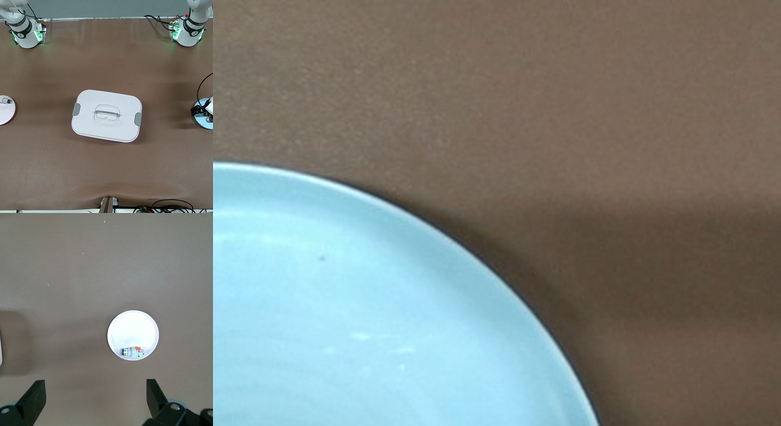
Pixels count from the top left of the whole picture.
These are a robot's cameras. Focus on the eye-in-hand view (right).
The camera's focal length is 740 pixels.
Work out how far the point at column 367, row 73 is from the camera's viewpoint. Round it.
Looks like 19 cm.
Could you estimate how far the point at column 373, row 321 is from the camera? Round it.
I'd say 19 cm.
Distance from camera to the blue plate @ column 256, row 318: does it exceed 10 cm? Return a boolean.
True
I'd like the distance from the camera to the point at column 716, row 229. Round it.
Its depth is about 19 cm.
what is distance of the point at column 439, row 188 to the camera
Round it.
Somewhere near 19 cm.
